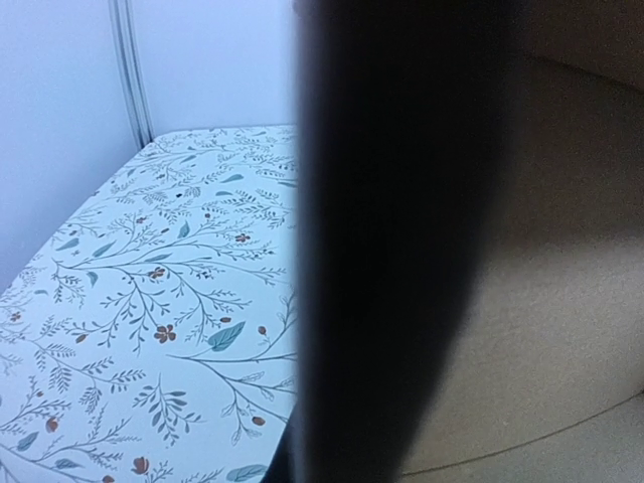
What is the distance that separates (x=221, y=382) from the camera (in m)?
0.207

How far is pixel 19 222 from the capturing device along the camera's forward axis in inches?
12.91

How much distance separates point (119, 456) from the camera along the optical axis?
0.157m

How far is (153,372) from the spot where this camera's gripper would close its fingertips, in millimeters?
171

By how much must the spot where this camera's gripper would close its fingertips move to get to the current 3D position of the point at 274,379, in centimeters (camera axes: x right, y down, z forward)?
(-3.0, 4.1, 11.7)

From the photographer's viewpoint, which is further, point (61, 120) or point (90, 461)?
point (61, 120)

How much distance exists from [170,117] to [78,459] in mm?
605

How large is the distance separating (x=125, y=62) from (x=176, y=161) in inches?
9.90

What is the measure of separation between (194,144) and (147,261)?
30.5 centimetres

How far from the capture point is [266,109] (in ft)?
1.931

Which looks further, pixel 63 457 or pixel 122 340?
pixel 122 340

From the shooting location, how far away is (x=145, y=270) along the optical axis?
11.68 inches

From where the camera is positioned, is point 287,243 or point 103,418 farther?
point 287,243

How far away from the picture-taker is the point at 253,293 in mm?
273

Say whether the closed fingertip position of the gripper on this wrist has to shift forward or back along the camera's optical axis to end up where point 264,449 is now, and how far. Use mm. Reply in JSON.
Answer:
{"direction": "back", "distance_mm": 27}

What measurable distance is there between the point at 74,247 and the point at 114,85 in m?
0.354

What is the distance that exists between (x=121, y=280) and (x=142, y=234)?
0.235 feet

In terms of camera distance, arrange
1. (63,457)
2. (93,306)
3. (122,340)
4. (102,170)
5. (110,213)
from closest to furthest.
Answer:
(63,457) < (122,340) < (93,306) < (110,213) < (102,170)

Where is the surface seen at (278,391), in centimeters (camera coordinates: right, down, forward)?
(-2.6, 9.9, 20.3)

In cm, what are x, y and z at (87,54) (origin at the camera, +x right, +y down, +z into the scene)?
(-38.1, -29.9, 42.1)

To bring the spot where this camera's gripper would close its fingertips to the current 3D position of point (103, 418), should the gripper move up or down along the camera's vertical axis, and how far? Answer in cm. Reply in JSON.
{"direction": "down", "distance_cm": 6.9}

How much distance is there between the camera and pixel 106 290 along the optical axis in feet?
0.902

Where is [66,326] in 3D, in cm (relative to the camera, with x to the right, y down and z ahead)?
(-22.0, 7.8, 23.8)

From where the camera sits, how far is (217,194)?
40.4cm

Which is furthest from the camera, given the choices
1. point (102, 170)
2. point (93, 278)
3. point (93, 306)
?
point (102, 170)

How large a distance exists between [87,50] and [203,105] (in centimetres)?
24.4

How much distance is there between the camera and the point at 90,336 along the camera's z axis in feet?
0.759
